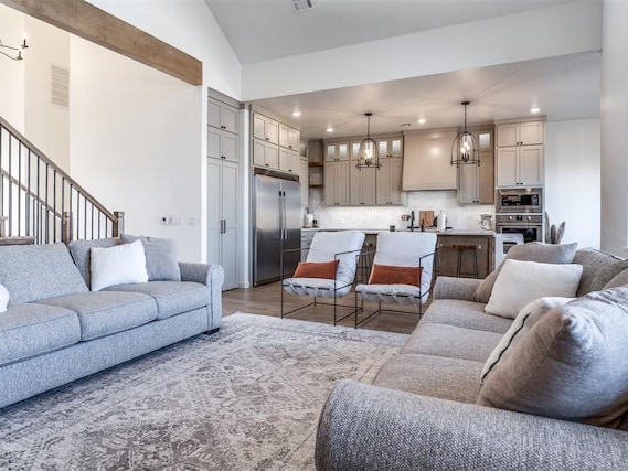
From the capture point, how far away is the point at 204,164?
18.0 feet

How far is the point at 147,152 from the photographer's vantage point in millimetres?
5867

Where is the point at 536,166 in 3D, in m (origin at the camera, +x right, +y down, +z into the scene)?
(3.69, -1.15, 6.97)

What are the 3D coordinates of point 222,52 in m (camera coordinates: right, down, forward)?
(-1.27, -2.54, 5.78)

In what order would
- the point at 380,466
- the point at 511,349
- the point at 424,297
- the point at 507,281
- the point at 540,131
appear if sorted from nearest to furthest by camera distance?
the point at 380,466, the point at 511,349, the point at 507,281, the point at 424,297, the point at 540,131

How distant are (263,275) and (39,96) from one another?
4.55m

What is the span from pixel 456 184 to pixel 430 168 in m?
0.55

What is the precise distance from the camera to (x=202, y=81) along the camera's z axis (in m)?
5.40

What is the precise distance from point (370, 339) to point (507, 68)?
355 centimetres

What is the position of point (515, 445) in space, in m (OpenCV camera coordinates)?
(0.40, 0.42, 0.83)

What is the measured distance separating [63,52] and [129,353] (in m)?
6.13

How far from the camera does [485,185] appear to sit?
749 cm

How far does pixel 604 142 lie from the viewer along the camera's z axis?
4081 millimetres

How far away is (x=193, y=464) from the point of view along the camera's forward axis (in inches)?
67.3

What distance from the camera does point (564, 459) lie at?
31.3 inches

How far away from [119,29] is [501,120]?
5938mm

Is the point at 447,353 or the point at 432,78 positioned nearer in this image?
the point at 447,353

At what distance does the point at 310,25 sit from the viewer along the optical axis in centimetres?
524

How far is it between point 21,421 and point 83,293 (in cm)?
110

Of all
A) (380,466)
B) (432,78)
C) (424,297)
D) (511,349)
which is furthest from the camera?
(432,78)

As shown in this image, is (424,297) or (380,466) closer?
(380,466)

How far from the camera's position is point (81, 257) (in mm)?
3356

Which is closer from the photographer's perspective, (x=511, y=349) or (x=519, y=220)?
(x=511, y=349)
